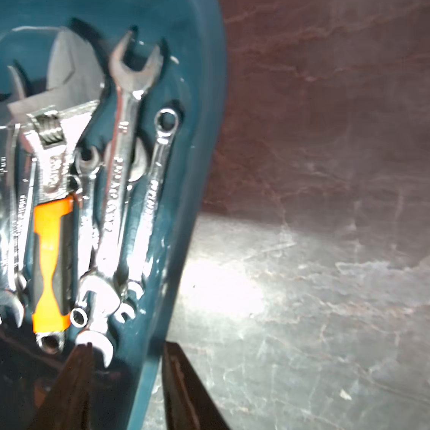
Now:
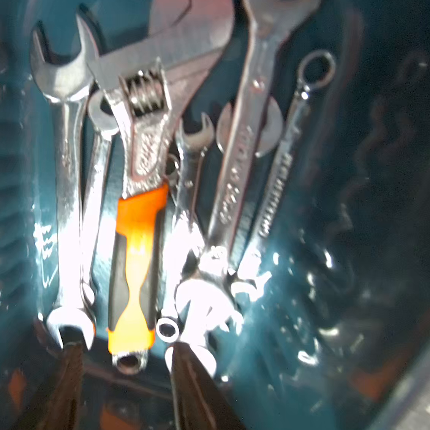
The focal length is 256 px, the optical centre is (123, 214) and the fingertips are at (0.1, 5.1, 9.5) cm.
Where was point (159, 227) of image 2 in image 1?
[67, 229]
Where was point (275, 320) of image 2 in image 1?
[153, 315]
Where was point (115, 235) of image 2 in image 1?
[33, 233]
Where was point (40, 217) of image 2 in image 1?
out of view
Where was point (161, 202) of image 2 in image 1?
[65, 210]
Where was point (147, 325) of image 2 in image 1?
[60, 311]
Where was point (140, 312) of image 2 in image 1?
[53, 299]
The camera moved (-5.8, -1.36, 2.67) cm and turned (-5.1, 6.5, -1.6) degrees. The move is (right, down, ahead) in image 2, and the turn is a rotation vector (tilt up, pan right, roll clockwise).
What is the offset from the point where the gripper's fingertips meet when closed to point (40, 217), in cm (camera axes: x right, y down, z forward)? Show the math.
Same point in image 1: out of view, so can't triangulate
Estimated depth ≈ 15.2 cm
Right of the camera = (x − centre x) × depth ÷ focal length = (40 − 123) × 15.2 ÷ 256 = -4.9 cm
Down from the camera = (y − centre y) × depth ÷ focal length = (217 − 214) × 15.2 ÷ 256 = 0.2 cm
From the fingertips = (right, down, depth) − fingertips = (-4.9, 0.2, 15.2) − (0.1, 5.1, 9.5) = (-5.0, -4.9, 5.7) cm
Between the fingers? no
